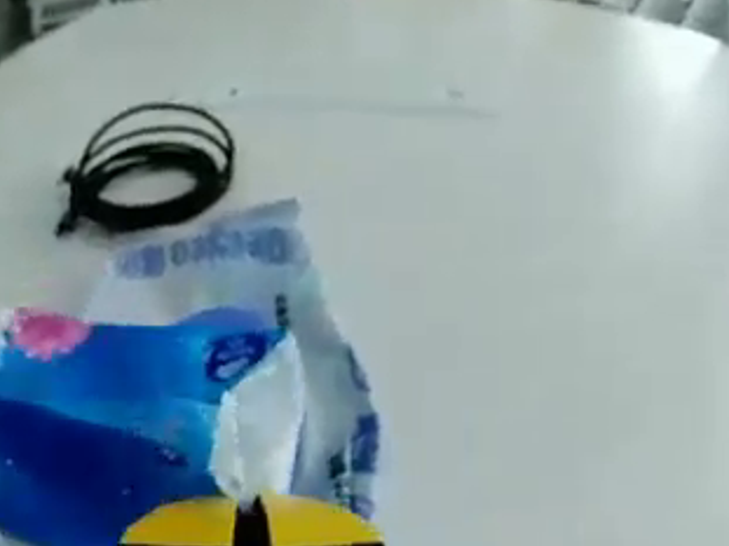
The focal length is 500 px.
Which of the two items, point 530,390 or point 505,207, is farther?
point 505,207

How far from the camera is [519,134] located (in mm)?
359

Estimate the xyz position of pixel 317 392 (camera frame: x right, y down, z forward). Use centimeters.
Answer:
(-1.7, 4.5, 18.4)

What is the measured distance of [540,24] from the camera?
0.632m

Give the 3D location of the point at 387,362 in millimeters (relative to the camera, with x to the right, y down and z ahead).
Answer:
(10, 37, 206)

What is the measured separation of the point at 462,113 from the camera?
1.250ft

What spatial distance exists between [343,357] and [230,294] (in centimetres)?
6.2

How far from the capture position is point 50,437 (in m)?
0.112

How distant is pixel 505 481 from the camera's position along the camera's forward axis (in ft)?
0.545

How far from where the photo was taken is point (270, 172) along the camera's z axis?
1.022 feet

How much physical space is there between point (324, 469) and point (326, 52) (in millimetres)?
450

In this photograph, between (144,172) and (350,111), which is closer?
(144,172)

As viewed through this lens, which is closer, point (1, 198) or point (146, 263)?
point (146, 263)

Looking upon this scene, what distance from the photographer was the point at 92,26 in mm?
717

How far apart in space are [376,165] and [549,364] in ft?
0.568

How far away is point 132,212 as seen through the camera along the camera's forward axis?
0.256 metres
